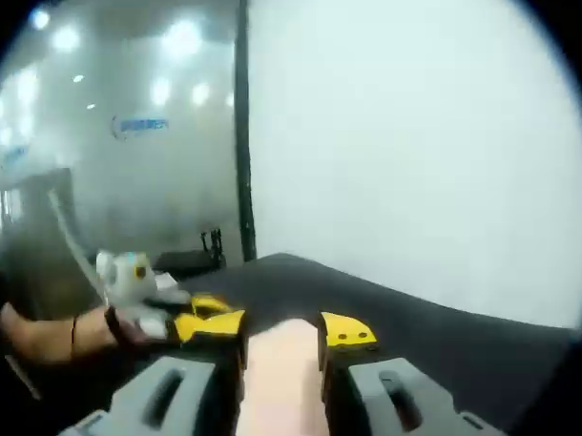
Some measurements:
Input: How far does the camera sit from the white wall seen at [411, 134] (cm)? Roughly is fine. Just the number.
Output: 36
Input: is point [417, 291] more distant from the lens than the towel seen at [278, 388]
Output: yes
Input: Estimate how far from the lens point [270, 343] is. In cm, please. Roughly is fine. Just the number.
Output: 29
